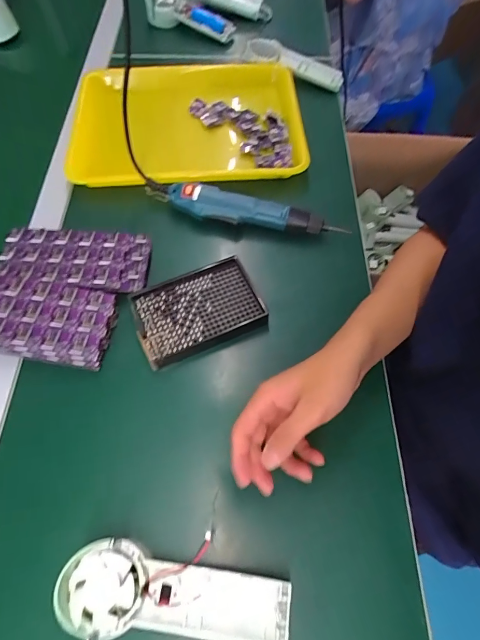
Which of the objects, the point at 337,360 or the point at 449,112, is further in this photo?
the point at 449,112

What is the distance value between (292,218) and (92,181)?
0.27 metres

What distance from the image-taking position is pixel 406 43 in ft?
2.79

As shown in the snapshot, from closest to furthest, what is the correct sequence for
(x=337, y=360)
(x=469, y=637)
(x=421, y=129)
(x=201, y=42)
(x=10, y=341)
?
(x=337, y=360)
(x=10, y=341)
(x=201, y=42)
(x=469, y=637)
(x=421, y=129)

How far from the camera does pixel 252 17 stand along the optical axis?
658 millimetres

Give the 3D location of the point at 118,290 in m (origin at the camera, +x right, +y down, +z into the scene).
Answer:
(-0.138, -0.033, 0.430)

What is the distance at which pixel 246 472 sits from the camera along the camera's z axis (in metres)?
0.33

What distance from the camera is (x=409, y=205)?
1093mm

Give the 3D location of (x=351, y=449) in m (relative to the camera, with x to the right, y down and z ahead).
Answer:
(0.118, 0.137, 0.399)

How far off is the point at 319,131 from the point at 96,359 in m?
0.68

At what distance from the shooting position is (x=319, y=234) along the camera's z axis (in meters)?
0.48

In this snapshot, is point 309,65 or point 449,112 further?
point 449,112

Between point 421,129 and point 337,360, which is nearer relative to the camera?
point 337,360

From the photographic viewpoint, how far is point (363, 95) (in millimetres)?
934

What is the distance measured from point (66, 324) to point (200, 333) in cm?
14.1

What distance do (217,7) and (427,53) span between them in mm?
587

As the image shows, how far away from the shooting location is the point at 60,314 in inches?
15.74

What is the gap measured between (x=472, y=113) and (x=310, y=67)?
3.773 feet

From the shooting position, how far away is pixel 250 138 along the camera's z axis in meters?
0.55

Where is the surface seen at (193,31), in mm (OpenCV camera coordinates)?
(-71, -443, 580)

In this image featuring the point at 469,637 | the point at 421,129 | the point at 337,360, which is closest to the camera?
the point at 337,360

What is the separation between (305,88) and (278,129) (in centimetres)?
25.1

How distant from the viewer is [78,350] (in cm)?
38.5
